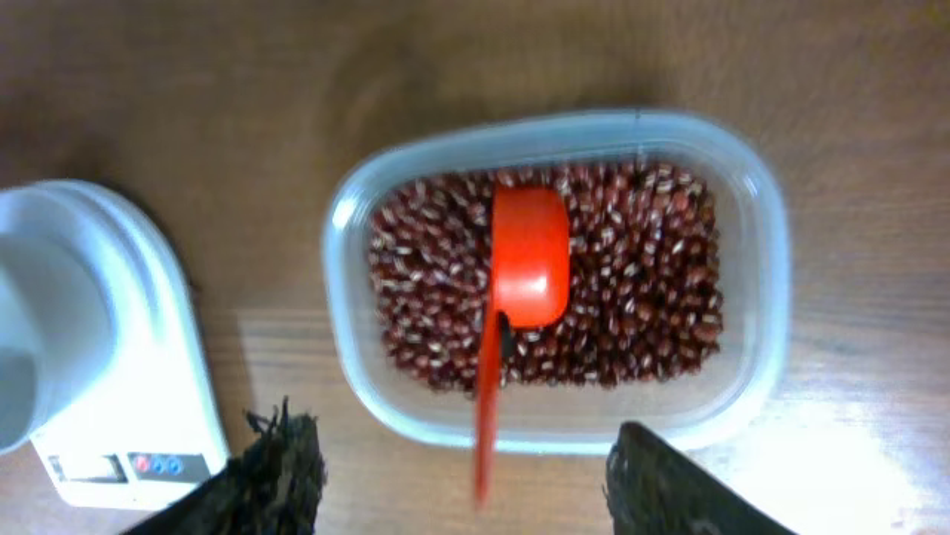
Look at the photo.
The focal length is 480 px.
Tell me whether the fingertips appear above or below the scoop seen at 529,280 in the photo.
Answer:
below
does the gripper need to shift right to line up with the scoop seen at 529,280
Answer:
yes
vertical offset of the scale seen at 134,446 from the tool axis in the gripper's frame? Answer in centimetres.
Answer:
down 16.7 centimetres
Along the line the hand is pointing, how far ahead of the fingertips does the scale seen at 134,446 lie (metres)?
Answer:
about 0.163 metres
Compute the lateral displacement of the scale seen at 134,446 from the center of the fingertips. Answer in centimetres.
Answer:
left 22.2 centimetres
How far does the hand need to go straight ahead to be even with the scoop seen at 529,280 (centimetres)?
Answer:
about 8.1 centimetres
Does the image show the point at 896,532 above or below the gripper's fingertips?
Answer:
below
